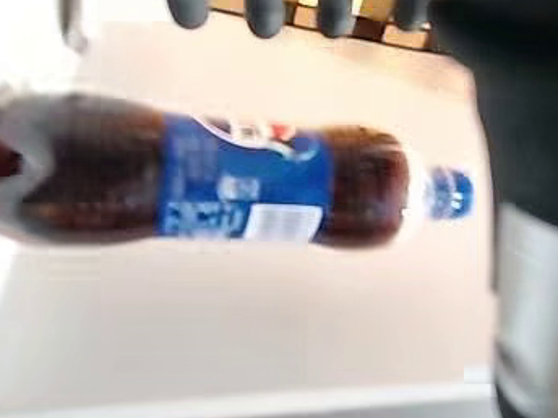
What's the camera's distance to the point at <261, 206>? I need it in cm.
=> Relative to the camera, the point at <261, 206> sits at a depth of 21.9cm.
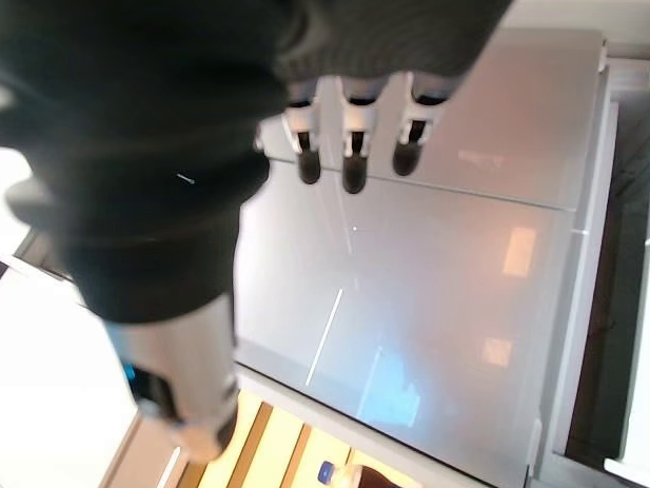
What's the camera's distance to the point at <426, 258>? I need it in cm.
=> Relative to the camera, the point at <426, 258> sits at a depth of 50.7cm.
